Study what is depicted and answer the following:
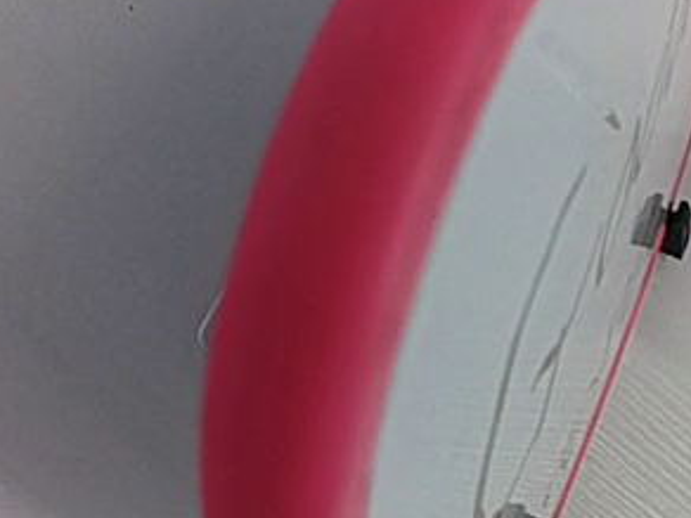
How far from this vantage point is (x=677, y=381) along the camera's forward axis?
1.098ft

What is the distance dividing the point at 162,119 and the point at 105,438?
134 millimetres

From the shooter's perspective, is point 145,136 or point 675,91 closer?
point 145,136

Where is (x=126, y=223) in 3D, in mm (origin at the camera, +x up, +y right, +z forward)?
(13, -86, 310)

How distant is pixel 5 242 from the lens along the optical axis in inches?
11.67

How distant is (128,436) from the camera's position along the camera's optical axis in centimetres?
28.0

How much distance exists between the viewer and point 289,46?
0.36 m

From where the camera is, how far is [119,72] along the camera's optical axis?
33.5cm

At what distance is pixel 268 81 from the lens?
0.35 m

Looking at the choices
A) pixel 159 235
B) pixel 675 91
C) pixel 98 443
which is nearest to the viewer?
pixel 98 443

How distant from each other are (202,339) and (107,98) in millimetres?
113

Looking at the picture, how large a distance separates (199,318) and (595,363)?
164 millimetres

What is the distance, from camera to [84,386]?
0.28 meters

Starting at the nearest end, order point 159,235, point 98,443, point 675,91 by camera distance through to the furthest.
point 98,443, point 159,235, point 675,91

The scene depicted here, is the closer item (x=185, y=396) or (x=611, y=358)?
(x=185, y=396)

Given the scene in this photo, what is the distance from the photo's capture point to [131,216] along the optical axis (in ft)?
1.02

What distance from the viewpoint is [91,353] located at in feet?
0.95

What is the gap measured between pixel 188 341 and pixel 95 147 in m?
0.09

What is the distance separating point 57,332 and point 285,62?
0.15m

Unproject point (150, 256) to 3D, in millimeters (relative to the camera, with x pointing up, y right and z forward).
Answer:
(1, -76, 307)

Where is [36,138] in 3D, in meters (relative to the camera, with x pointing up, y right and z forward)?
(0.048, -0.128, 0.316)

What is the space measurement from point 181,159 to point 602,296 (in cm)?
18.8
